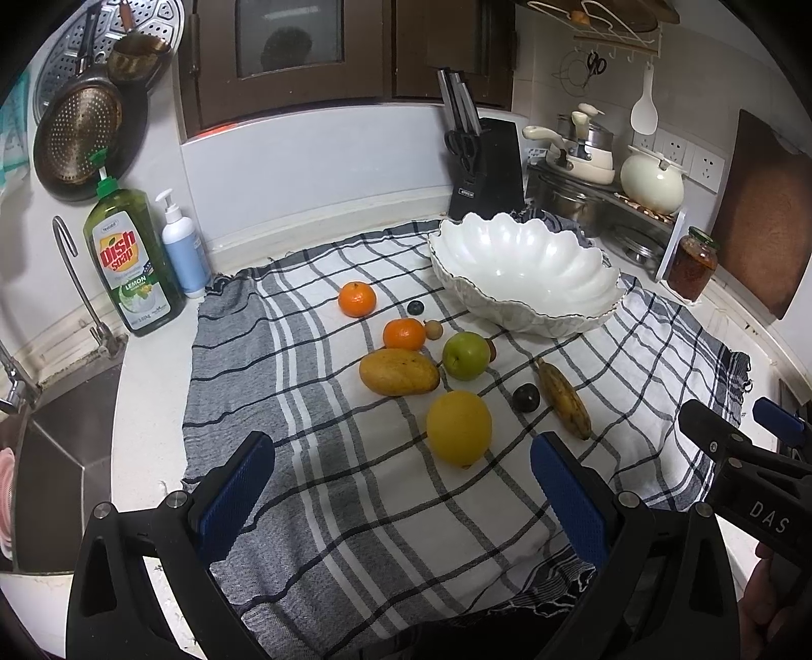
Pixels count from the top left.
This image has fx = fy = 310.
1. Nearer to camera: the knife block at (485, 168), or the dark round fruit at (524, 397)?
The dark round fruit
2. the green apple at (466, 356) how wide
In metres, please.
0.049 m
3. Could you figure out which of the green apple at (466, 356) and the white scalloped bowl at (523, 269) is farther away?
The white scalloped bowl
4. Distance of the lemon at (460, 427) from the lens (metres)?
0.232 m
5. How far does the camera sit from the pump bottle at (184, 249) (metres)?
0.373 m
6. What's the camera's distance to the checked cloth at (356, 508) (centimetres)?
22.4 cm
